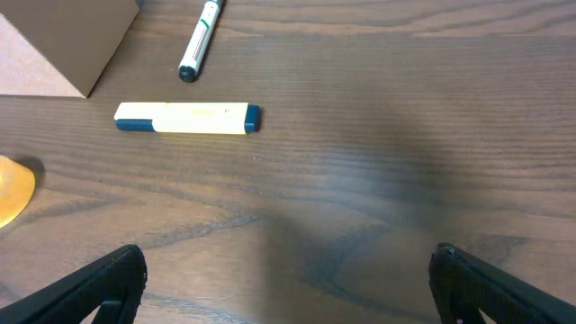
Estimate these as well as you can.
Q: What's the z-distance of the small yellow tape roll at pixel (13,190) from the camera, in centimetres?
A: 21.0 centimetres
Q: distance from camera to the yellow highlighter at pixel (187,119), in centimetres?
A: 22.5 centimetres
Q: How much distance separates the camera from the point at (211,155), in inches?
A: 8.8 inches
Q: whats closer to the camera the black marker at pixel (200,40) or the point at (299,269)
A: The point at (299,269)
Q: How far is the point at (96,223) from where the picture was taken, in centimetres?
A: 20.3 centimetres
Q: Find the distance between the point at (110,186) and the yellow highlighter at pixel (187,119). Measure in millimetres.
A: 76 millimetres
